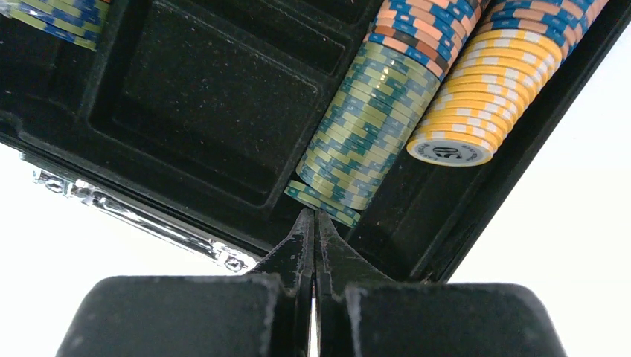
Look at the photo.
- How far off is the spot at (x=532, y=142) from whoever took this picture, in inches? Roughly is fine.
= 6
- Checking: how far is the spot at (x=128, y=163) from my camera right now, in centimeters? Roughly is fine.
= 15
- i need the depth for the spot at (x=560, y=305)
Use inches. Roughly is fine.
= 9
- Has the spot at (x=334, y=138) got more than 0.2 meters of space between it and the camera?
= no
